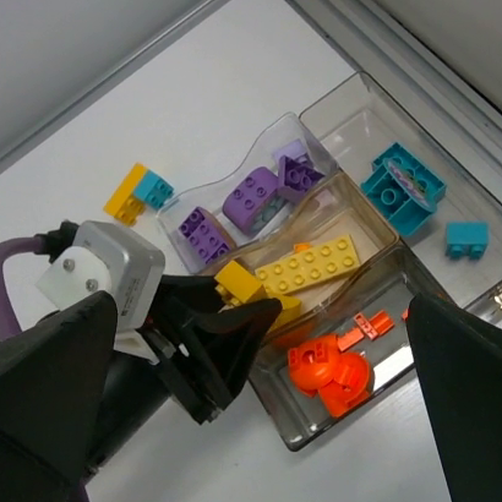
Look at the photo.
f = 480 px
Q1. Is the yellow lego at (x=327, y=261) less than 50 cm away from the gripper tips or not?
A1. Yep

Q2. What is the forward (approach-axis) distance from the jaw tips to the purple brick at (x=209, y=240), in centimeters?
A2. 21.1 cm

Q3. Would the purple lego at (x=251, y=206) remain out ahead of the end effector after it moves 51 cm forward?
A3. Nope

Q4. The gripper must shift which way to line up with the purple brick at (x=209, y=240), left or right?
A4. Left

